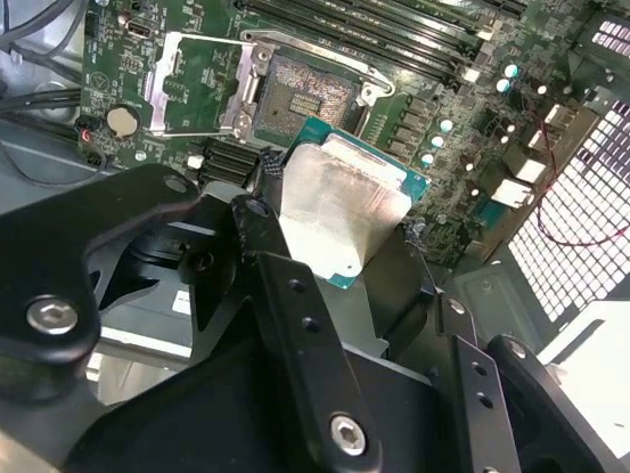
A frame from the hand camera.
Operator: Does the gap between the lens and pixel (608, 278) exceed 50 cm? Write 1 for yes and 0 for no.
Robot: 0
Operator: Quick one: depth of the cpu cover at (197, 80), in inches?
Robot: ~11.4 in
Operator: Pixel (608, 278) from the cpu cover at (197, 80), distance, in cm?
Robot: ~26.3 cm
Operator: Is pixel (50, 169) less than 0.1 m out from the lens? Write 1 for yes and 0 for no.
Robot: 0
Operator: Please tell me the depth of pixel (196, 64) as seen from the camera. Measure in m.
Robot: ~0.284 m
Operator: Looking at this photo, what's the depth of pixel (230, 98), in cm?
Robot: ~29.3 cm
